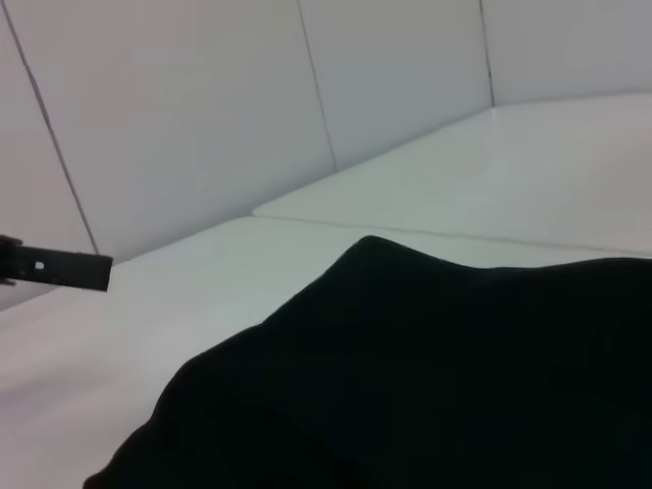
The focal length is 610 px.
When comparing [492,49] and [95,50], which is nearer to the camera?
[95,50]

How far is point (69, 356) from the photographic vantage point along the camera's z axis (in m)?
0.516

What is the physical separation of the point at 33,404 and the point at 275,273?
23.2cm

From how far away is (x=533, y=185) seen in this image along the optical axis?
0.660 metres

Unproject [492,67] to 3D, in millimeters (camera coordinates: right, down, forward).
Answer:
(299, -333, 1160)

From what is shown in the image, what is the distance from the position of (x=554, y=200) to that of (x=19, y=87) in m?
0.585

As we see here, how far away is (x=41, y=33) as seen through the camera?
0.701 meters

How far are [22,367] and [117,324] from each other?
0.082 meters

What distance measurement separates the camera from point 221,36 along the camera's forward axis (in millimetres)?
835

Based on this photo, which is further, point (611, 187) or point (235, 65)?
point (235, 65)

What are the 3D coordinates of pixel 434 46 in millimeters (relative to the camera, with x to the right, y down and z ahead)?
(178, -348, 1081)

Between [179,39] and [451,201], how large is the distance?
1.350ft

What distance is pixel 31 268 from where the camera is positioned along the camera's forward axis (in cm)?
40.7

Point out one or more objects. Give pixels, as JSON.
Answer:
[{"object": "shirt", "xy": [438, 367]}]

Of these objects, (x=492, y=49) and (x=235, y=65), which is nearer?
(x=235, y=65)

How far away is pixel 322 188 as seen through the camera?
893 millimetres

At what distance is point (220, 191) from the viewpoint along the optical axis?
862 mm

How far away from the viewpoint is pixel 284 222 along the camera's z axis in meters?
0.761
